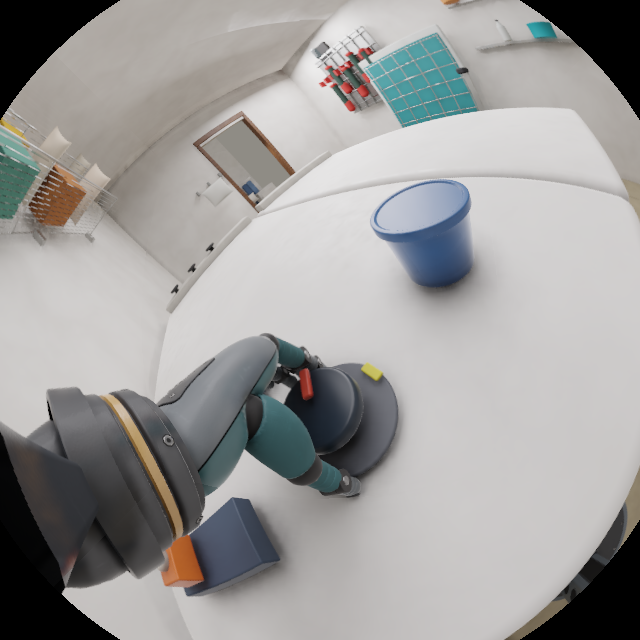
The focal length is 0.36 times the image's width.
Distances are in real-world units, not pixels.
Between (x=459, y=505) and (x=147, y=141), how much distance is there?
12.003 ft

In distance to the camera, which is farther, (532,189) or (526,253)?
(532,189)

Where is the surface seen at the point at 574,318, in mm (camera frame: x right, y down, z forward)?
(196, -1, 95)

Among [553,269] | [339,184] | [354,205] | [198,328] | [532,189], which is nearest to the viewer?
[553,269]

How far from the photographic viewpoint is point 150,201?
7.010ft

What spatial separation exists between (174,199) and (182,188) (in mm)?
185

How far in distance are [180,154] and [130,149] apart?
29.92 inches

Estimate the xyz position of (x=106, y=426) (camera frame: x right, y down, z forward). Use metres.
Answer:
(-0.056, 0.028, 0.036)

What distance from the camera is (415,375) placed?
0.17 meters

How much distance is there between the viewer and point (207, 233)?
2.73 meters

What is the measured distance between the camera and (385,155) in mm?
615

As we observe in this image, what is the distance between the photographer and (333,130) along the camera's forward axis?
3.06 metres

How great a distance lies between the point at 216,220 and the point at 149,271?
1.31 m

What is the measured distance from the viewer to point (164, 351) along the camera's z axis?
29.67 inches

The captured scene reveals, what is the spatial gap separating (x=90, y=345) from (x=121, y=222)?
2.75m

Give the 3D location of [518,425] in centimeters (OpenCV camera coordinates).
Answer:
(12.7, 6.7, 9.5)

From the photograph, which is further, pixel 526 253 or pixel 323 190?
pixel 323 190

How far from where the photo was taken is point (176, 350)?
0.63 m

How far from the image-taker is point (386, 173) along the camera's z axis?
0.48 m

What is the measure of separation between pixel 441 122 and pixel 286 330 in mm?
1054

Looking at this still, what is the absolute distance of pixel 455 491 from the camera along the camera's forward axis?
0.10 m

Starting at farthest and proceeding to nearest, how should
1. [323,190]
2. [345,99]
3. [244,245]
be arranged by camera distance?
[345,99], [244,245], [323,190]

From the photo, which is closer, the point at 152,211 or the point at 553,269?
the point at 553,269
